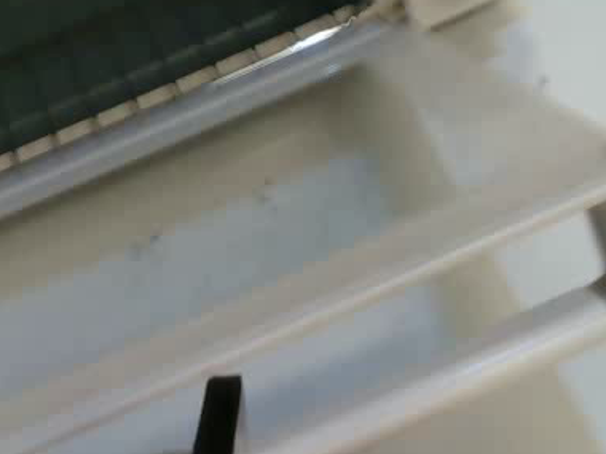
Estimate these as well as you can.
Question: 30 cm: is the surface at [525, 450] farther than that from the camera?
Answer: Yep.

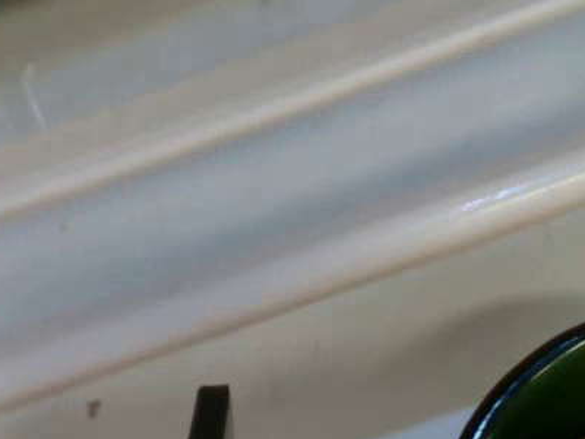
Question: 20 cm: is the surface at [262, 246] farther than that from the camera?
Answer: Yep.

